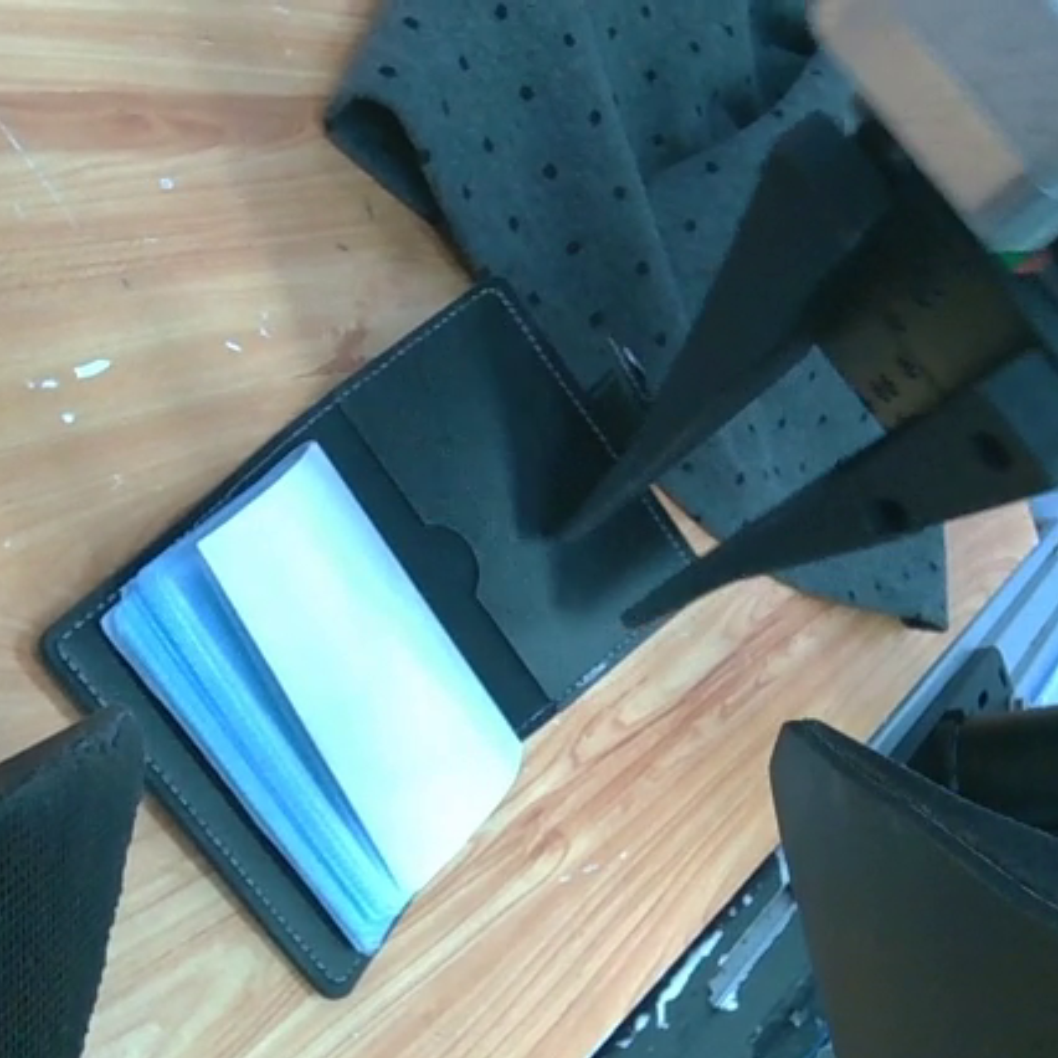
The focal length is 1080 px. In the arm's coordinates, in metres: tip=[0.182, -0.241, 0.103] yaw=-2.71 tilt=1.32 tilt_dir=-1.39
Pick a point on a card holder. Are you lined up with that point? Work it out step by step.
Card holder: pixel (465, 435)
Going straight down, the gripper lands at: (130, 810)
Gap right in the image ≈ 0.074 m
Gap up in the image ≈ 0.107 m
Image right, in the arm's axes = (cos(yaw), sin(yaw)) = (cos(-2.71), sin(-2.71)) = (-0.908, -0.418)
Image up, in the arm's axes = (-sin(yaw), cos(yaw)) = (0.418, -0.908)
Move = gap right × image right + gap up × image up = 0.074 × (-0.908, -0.418) + 0.107 × (0.418, -0.908) = (-0.022, -0.128) m
Target = tip + move = (0.182, -0.241) + (-0.022, -0.128) = (0.160, -0.369) m
Length of the move = √((-0.022)² + (-0.128)²) = 0.130 m
Lined up (within 0.02 m)? 0.130 ≥ 0.02, so no
